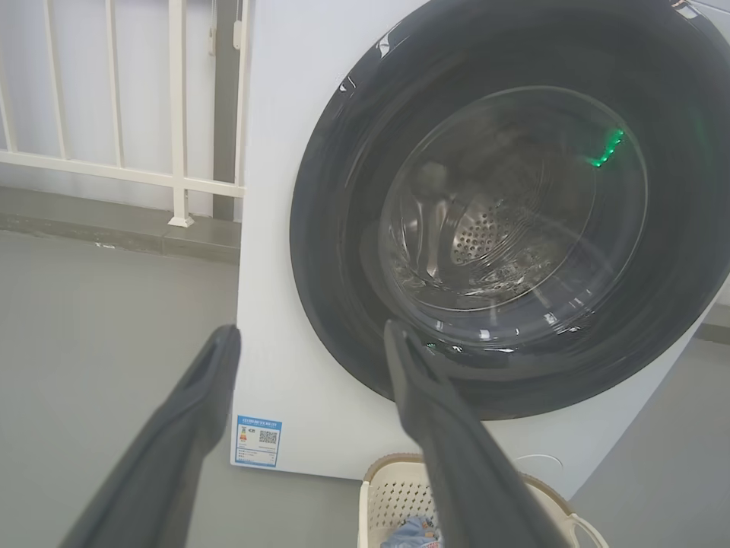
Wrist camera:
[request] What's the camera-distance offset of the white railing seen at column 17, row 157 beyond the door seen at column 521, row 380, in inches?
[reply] About 18.1 inches.
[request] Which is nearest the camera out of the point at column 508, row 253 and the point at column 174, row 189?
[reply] The point at column 508, row 253.
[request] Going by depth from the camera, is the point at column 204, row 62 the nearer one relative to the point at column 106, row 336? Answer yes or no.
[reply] No.
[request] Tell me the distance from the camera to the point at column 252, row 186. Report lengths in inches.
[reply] About 14.5 inches.
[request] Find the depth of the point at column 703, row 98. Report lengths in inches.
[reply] About 13.8 inches.
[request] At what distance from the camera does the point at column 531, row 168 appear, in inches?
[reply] About 17.0 inches.
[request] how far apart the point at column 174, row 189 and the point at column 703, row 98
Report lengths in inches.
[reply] About 43.5 inches.
